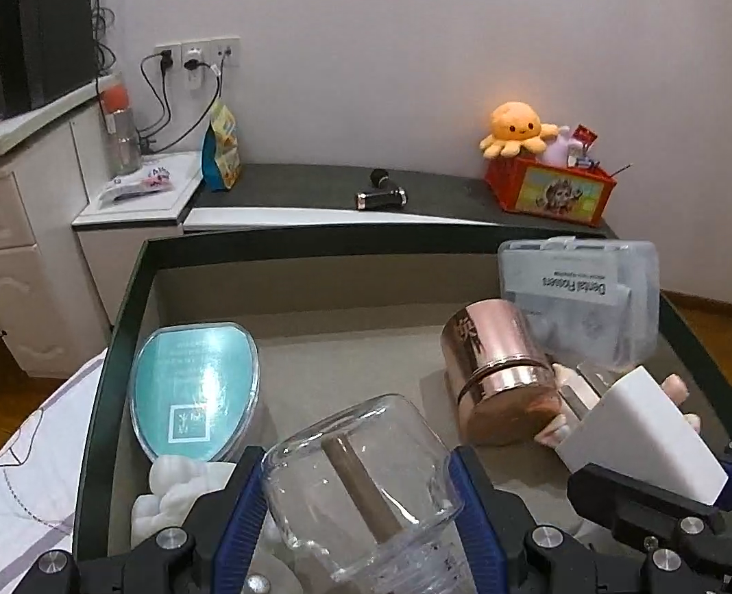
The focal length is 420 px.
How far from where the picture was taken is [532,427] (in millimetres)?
174

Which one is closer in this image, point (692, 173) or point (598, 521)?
point (598, 521)

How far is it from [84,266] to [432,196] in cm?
94.8

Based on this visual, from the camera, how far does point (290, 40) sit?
3.224 ft

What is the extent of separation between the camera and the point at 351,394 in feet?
0.660

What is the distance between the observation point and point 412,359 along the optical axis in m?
0.222

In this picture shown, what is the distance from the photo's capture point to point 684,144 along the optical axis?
3.727ft

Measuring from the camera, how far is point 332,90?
108.0cm

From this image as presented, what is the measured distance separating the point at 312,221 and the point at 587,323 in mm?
813

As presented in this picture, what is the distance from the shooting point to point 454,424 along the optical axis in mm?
192

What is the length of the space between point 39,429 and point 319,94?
112.2cm

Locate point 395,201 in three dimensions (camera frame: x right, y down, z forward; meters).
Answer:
(0.072, -0.233, 1.006)

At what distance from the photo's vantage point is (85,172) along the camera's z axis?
893 mm

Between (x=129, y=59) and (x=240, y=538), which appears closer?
(x=240, y=538)

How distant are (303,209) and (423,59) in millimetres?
546

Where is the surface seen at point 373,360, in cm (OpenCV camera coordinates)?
(0.4, 3.3, 21.9)

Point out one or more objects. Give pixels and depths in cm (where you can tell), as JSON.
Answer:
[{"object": "clear glass jar", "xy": [364, 492]}, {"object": "printed label", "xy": [583, 301], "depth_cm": 18.2}]
